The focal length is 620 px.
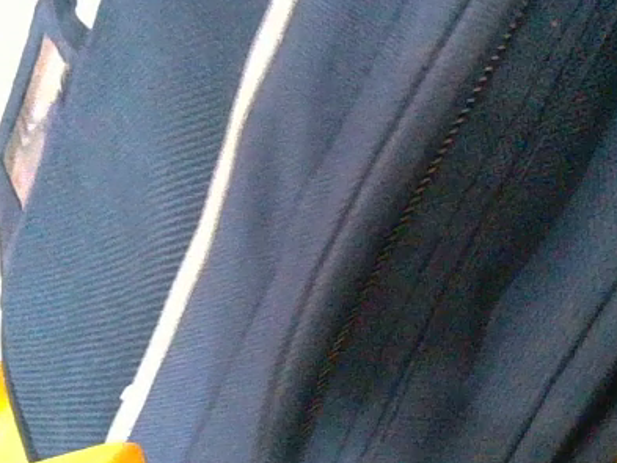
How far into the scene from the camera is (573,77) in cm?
8.8

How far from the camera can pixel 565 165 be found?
92mm

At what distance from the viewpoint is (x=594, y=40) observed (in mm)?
86

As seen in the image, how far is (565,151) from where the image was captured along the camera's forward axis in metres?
0.09

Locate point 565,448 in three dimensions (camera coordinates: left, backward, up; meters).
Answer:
(-0.039, -0.090, -0.033)

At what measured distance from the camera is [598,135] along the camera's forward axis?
0.09 m

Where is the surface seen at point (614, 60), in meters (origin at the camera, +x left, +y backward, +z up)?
(-0.045, -0.087, 0.025)

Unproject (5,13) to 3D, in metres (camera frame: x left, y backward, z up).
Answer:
(0.265, -0.572, 0.192)

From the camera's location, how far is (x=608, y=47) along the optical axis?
0.284 ft

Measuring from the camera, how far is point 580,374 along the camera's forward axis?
86 millimetres

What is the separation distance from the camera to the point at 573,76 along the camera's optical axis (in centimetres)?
8.8

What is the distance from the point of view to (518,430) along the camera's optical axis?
91 millimetres
